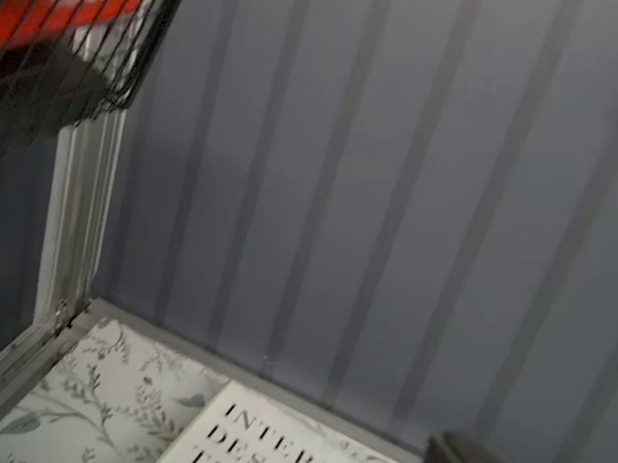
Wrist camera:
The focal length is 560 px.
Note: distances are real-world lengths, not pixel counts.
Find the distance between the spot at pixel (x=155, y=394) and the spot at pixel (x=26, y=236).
16.3 cm

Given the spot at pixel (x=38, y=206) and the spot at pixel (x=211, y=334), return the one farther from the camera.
the spot at pixel (x=211, y=334)

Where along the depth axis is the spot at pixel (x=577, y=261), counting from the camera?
45.8 cm

